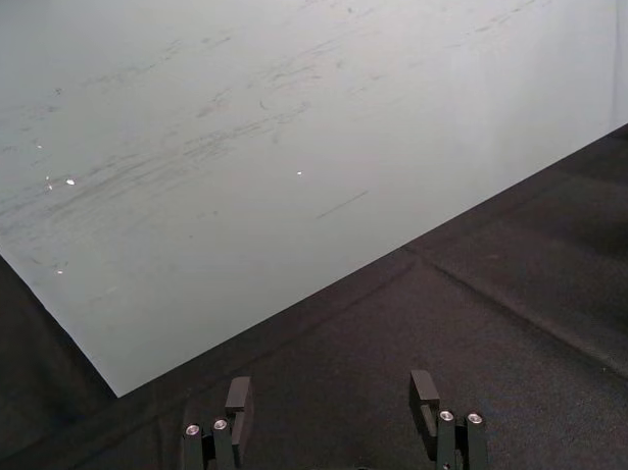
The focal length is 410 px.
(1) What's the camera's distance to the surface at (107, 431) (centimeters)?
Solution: 50.4
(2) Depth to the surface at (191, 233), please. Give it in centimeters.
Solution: 67.3
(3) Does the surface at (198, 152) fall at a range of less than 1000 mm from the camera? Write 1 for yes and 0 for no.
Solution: 1
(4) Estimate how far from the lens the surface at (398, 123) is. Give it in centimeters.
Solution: 67.1
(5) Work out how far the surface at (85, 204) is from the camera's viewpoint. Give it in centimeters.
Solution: 64.5
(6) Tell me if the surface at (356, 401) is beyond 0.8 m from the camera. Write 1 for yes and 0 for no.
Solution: 0
